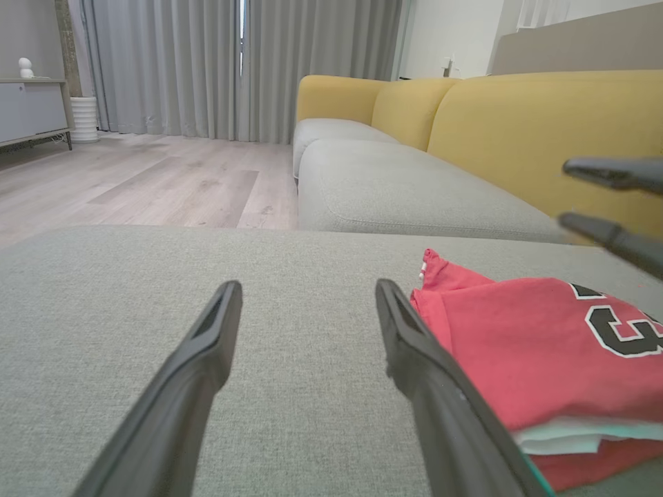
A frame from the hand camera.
measured depth of the spot at pixel (61, 68) ... 2.6 m.
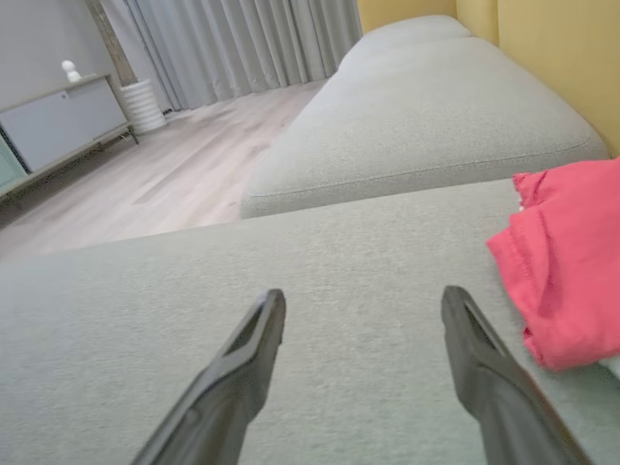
measured depth of the spot at pixel (56, 286) ... 0.4 m.
